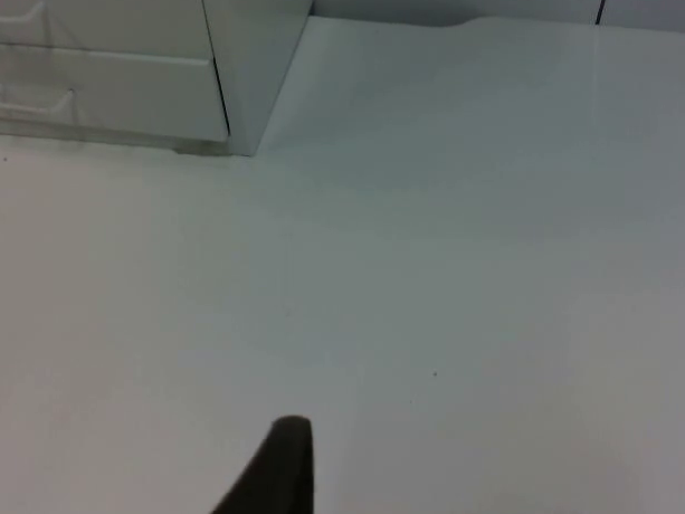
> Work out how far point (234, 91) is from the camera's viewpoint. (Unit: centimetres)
The depth is 53.5 centimetres.
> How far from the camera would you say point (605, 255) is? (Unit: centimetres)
Looks like 50.6 centimetres.
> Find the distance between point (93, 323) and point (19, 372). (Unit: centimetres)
About 5.5 centimetres, straight-line.
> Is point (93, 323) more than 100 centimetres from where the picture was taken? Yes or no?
no
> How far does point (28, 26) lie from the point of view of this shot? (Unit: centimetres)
I'd estimate 51.3 centimetres.
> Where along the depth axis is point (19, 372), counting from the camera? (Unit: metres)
The camera is 0.447 metres from point (19, 372).
